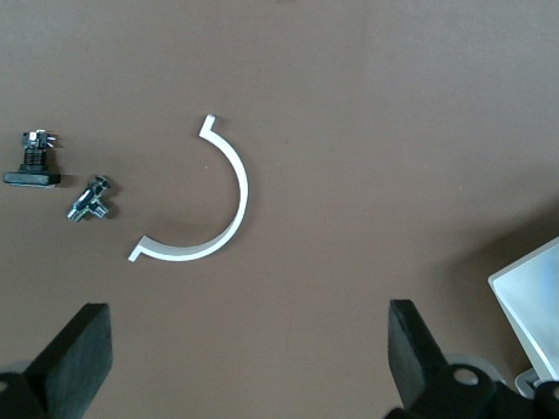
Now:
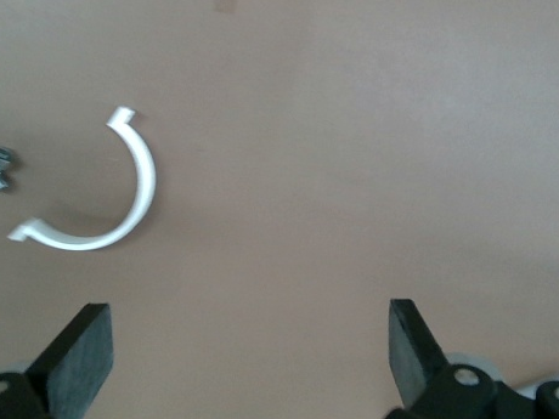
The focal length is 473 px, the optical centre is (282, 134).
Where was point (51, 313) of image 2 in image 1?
[175, 323]
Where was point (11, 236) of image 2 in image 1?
[124, 257]
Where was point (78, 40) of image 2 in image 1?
[149, 59]
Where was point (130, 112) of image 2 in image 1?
[213, 118]
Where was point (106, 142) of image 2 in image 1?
[195, 152]
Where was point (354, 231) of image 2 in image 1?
[449, 192]
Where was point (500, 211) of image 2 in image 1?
out of view
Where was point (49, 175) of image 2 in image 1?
[147, 194]
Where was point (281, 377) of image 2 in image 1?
hidden
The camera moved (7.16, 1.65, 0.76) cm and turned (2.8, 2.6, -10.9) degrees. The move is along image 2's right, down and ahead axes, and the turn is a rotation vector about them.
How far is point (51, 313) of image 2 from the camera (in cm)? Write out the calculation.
Same point in image 1: (175, 323)
Lens distortion: small
Corrected for the turn = (175, 323) rotated by (-2.8, -2.6, 10.9) degrees = (113, 326)
Parallax in x = 113 - 51 = 62 px
Pixels from centre = 113 - 282 = -169 px
Depth = (focal length * move right - pixels from centre * move ahead) / parallax = (473 * 7.16 - (-169) * 0.76) / 62 = (3386.68 - (-128.44)) / 62 = 3515.12 / 62 = 56.7 cm
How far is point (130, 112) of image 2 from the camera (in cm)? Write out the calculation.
Same point in image 1: (213, 118)
Lens distortion: small
Corrected for the turn = (213, 118) rotated by (-2.8, -2.6, 10.9) degrees = (193, 126)
Parallax in x = 193 - 130 = 63 px
Pixels from centre = 193 - 282 = -89 px
Depth = (focal length * move right - pixels from centre * move ahead) / parallax = (473 * 7.16 - (-89) * 0.76) / 63 = (3386.68 - (-67.64)) / 63 = 3454.32 / 63 = 54.8 cm
